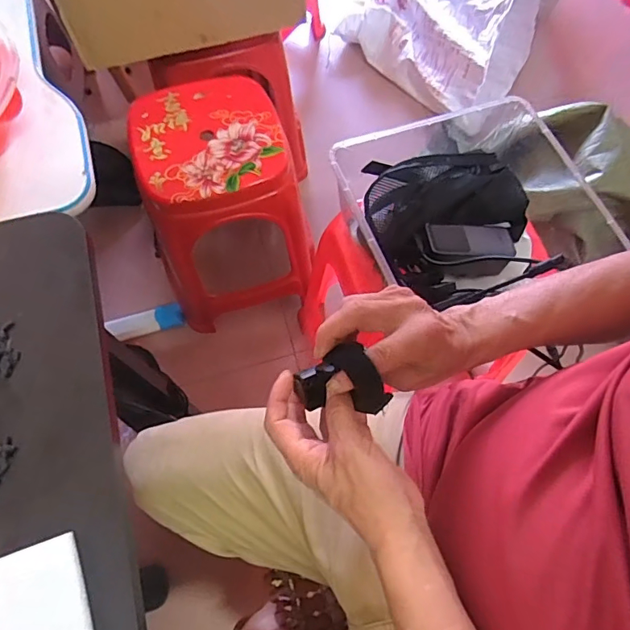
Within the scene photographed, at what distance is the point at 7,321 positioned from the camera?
36.2 cm

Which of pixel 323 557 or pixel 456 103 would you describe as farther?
pixel 456 103

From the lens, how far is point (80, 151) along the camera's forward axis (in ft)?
1.839

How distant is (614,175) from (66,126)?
3.540 feet

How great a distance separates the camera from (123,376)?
2.334 ft

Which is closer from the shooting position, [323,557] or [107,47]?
[323,557]

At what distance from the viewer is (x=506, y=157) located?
1149mm

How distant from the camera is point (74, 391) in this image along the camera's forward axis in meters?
0.337

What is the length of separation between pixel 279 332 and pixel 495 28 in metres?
1.029

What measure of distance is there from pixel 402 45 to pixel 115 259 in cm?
108.7

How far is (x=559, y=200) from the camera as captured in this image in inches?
41.75

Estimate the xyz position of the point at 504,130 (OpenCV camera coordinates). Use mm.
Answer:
(460, -443, 1133)

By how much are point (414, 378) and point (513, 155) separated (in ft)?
3.242

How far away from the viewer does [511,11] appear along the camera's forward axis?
131.3cm

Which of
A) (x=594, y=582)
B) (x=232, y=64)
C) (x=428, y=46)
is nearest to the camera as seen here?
(x=594, y=582)

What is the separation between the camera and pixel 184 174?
0.813m

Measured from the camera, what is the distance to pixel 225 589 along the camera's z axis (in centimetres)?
92.2

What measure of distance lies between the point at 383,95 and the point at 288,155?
85.5 cm

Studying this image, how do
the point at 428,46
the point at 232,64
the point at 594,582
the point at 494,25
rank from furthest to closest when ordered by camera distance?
the point at 428,46 > the point at 494,25 > the point at 232,64 > the point at 594,582

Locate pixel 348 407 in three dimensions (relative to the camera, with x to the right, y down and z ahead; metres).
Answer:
(0.025, 0.069, 0.344)

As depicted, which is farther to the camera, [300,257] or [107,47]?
[300,257]

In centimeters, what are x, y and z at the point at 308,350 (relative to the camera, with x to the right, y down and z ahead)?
(-1.5, 8.7, 111.8)

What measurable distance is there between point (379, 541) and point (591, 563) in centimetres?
12.5
